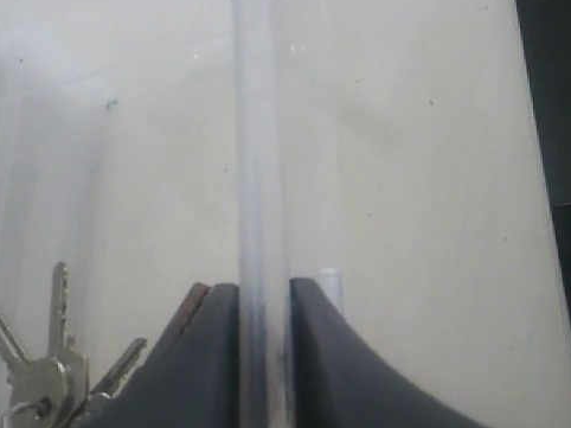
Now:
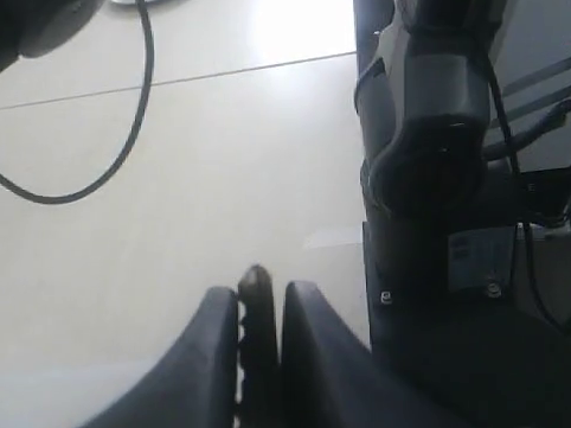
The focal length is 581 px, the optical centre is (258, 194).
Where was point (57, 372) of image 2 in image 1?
[85, 24]
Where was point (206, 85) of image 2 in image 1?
out of view
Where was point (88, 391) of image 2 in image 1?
[123, 35]
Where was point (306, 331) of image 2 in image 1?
on the gripper
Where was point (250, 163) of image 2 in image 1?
out of view
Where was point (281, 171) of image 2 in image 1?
out of view
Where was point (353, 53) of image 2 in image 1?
out of view
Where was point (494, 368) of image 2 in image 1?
out of view
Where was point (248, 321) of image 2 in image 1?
moved
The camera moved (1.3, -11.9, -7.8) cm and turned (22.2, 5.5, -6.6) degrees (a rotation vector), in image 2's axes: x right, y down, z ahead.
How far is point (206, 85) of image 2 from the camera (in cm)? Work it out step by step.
Match in image 1: out of view, so can't triangulate
Depth ~ 76.3 cm
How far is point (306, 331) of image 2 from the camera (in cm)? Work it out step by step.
Match in image 1: it moves with the camera, so can't triangulate
Depth ~ 9.3 cm
